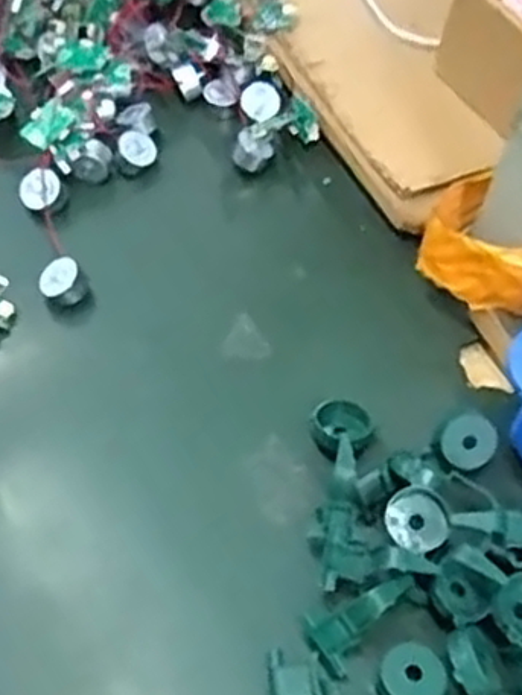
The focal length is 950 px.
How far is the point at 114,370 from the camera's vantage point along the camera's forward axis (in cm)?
50.1

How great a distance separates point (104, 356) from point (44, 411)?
43 mm

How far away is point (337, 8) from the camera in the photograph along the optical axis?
0.63 metres

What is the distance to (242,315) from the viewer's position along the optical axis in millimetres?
522

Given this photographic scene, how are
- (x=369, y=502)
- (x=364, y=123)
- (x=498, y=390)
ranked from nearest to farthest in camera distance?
(x=369, y=502)
(x=498, y=390)
(x=364, y=123)

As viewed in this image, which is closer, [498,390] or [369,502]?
[369,502]

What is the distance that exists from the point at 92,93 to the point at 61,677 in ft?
1.08

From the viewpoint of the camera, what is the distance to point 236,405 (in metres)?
0.49

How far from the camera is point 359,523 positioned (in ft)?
1.46

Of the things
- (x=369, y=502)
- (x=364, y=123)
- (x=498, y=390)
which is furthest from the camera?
(x=364, y=123)

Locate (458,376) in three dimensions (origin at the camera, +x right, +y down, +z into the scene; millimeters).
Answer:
(104, 15, 503)

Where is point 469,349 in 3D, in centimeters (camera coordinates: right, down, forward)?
(11.1, 0.0, 50.8)

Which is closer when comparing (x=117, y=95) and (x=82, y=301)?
(x=82, y=301)

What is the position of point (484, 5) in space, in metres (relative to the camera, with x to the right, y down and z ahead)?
(0.132, -0.203, 0.559)

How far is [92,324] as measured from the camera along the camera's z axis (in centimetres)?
51.7

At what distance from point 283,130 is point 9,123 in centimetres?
16.7

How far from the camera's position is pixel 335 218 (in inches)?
21.98

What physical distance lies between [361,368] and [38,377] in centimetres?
17.1

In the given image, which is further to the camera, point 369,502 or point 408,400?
point 408,400

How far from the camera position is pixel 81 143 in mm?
549

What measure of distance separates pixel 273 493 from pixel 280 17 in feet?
1.05

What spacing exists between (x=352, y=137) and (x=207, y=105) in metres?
0.10

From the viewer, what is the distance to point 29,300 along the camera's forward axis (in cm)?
51.7
